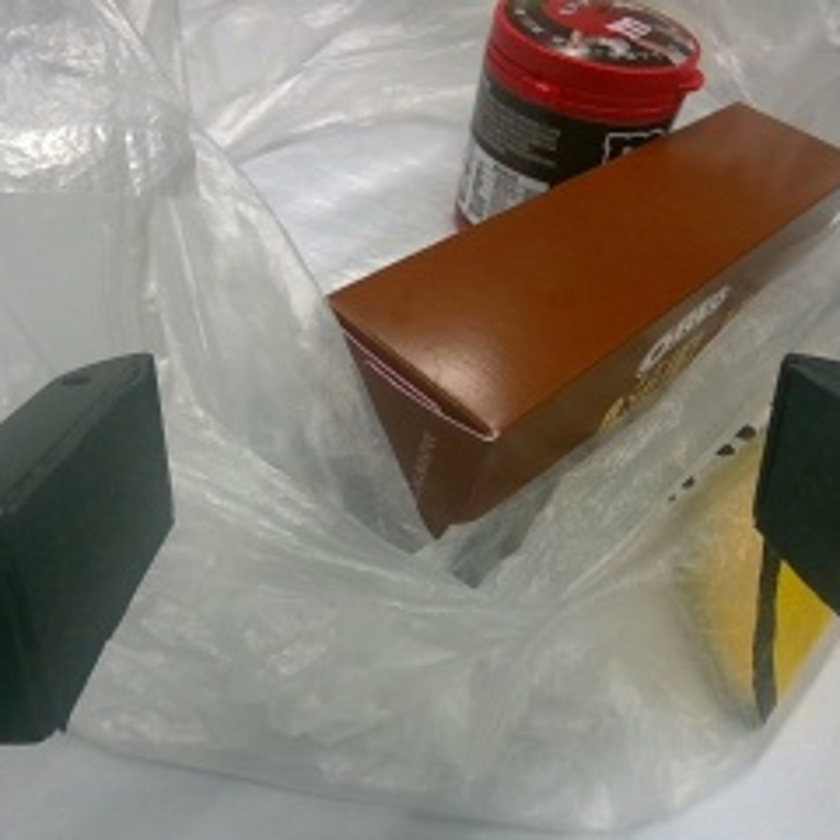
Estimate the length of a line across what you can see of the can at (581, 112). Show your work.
Physical size ≈ 6.1 cm
Opposite edges: (474, 112), (677, 112)
Apparent size = 677 - 474 = 203 px
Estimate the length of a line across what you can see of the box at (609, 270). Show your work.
Physical size ≈ 5.7 cm
Opposite edges: (569, 185), (664, 384)
Apparent size = √((664 - 569)² + (384 - 185)²) = 221 px
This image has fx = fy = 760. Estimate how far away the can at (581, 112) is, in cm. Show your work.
Distance = focal length × physical size / apparent size = 760 × 6.1 / 203 = 22.8 cm
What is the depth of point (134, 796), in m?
0.138
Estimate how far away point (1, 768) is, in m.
0.139
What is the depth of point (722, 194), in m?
0.209
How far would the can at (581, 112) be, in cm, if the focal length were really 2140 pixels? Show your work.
Distance = focal length × physical size / apparent size = 2140 × 6.1 / 203 = 64.3 cm
